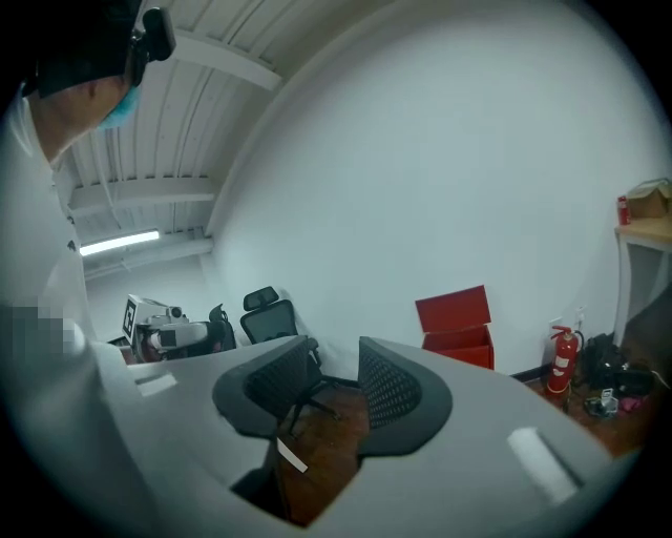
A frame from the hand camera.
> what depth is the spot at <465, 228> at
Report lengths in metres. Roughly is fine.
The camera is 0.48 metres from the spot at <465, 228>.
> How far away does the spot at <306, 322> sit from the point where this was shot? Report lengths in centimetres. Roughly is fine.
Roughly 108 centimetres.
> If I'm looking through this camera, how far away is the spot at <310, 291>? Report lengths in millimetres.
It's about 998 millimetres away.
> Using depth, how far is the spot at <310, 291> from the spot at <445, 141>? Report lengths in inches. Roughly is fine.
Around 41 inches.
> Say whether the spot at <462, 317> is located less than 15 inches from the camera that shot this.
Nope
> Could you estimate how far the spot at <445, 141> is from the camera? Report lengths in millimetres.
Approximately 440 millimetres.
